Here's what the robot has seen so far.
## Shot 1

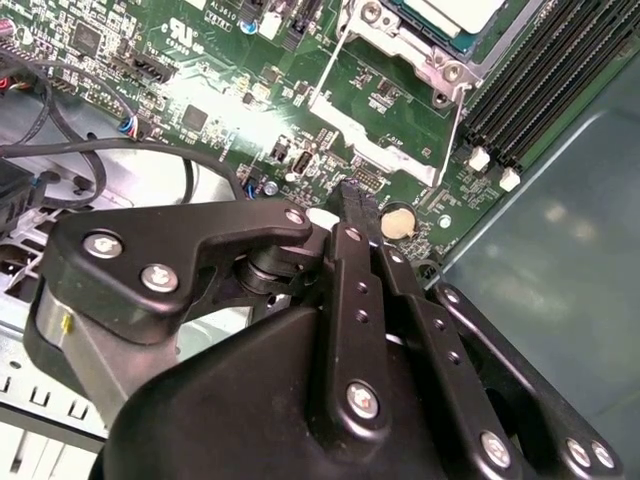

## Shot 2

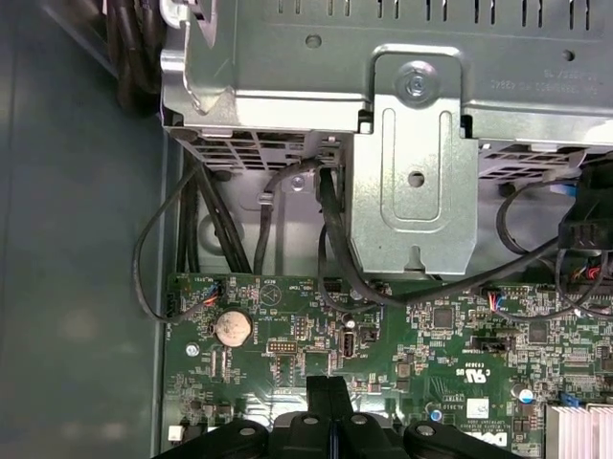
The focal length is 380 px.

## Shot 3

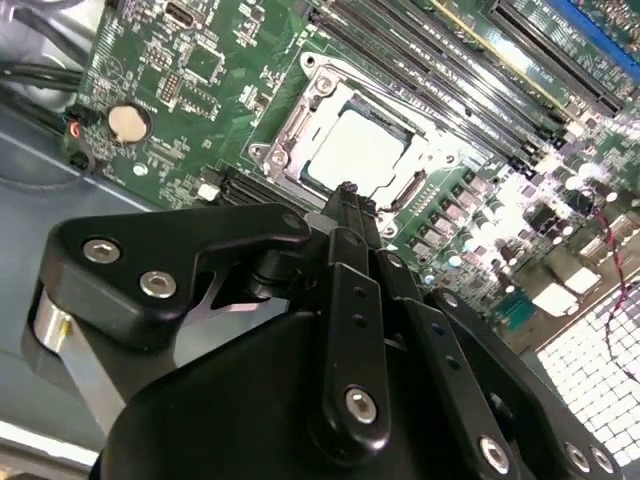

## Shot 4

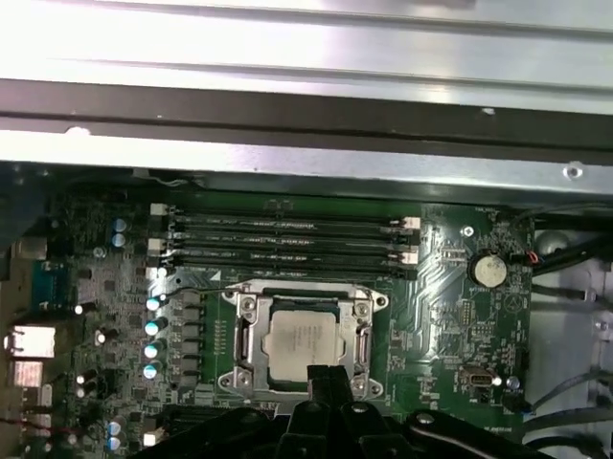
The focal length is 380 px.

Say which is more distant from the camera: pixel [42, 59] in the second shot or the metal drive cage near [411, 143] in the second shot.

The metal drive cage near [411, 143] in the second shot.

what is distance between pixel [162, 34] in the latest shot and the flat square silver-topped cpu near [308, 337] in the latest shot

About 0.224 meters.

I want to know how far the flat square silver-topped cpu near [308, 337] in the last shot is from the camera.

About 0.229 meters.

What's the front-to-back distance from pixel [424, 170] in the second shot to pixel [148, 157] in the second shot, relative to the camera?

About 0.050 meters.

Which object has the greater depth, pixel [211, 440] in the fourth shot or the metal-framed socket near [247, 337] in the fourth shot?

The metal-framed socket near [247, 337] in the fourth shot.

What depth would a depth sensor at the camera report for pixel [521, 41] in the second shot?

About 0.145 meters.

